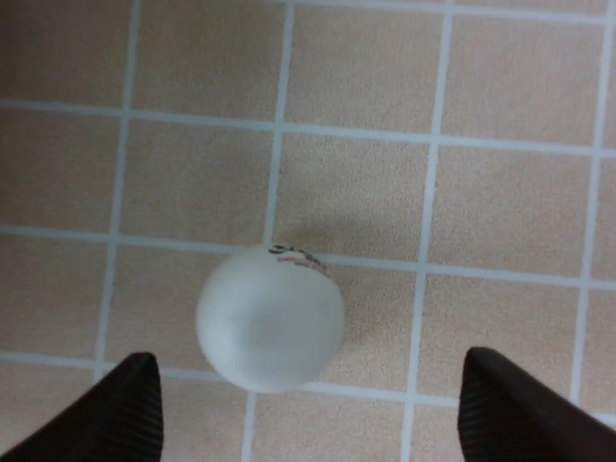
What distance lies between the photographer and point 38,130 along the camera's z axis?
180 mm

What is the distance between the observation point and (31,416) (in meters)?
0.177

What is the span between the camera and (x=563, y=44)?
7.09 inches

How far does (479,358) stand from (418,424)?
0.077m

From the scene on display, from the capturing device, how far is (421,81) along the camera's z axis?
180mm

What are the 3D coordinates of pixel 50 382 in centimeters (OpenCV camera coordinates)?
(-8.0, 4.7, 17.8)

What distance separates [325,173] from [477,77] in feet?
0.179

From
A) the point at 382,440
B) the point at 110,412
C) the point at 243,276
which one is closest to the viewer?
the point at 110,412

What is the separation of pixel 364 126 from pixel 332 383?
0.259ft

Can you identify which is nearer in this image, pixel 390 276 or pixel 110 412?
pixel 110 412

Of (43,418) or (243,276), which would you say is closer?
(243,276)

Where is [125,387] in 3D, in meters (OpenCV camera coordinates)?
(-0.031, 0.026, 0.097)

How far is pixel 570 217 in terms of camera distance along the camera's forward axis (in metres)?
0.178

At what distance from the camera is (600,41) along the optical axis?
0.180 metres

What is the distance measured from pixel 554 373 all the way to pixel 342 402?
64 mm

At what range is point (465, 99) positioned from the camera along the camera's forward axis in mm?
180

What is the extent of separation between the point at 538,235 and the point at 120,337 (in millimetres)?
131

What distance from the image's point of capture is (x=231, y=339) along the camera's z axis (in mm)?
143

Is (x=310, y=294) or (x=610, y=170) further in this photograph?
(x=610, y=170)

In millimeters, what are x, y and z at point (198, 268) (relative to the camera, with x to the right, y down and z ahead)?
(-34, 12, 178)

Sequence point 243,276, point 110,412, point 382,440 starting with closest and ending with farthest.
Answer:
1. point 110,412
2. point 243,276
3. point 382,440

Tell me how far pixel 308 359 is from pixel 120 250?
0.236 ft

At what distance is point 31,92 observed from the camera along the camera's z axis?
18.0cm
